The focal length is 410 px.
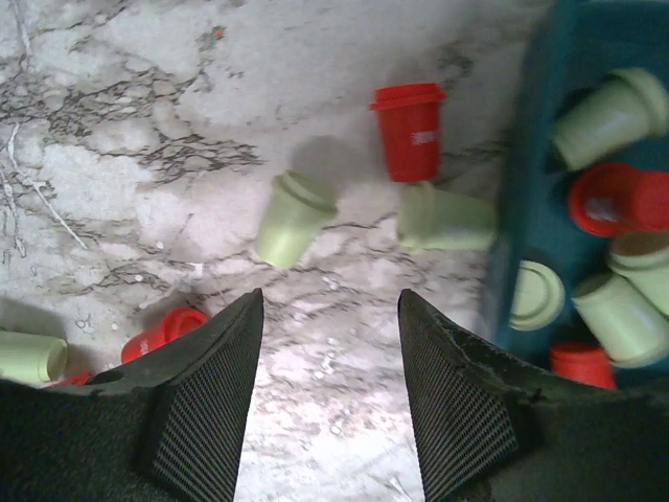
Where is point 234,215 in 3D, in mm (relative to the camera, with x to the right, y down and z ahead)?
(-56, -21, 227)

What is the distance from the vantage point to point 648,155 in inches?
8.07

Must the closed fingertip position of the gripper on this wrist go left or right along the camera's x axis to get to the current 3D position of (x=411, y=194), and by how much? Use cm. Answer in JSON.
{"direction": "right", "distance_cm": 4.1}

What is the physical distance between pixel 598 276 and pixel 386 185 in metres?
0.12

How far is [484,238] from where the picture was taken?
197 mm

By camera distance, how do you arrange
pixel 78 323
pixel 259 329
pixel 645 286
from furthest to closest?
pixel 78 323
pixel 645 286
pixel 259 329

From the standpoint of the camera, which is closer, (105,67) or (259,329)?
(259,329)

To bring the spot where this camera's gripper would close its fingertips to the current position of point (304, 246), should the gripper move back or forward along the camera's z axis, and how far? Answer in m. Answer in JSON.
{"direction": "forward", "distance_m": 0.055}

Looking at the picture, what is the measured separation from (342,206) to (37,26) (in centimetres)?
19.0

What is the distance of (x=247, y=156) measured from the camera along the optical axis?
0.728 feet

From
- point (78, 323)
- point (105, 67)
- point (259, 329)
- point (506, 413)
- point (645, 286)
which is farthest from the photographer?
point (78, 323)

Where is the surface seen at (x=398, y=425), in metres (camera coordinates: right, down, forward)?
(0.036, 0.100, 0.239)

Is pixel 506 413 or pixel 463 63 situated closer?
pixel 506 413

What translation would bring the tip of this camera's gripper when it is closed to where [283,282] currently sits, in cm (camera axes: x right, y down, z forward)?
(-2.4, -0.1, 8.2)

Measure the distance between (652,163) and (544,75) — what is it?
10.5 cm

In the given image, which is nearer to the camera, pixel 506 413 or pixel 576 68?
pixel 506 413

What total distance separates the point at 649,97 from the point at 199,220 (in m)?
0.22

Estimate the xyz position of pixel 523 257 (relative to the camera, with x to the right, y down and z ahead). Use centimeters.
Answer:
(7.1, 0.2, 15.5)

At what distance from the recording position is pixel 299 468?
0.25 metres

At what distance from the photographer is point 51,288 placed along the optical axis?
0.787ft

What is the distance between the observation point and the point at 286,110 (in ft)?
0.71

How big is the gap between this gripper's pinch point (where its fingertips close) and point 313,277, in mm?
81

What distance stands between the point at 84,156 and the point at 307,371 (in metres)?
0.17

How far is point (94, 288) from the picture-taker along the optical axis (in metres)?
0.24

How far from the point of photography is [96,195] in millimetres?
230

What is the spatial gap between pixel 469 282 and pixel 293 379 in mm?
114

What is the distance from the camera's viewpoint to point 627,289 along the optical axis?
190 mm
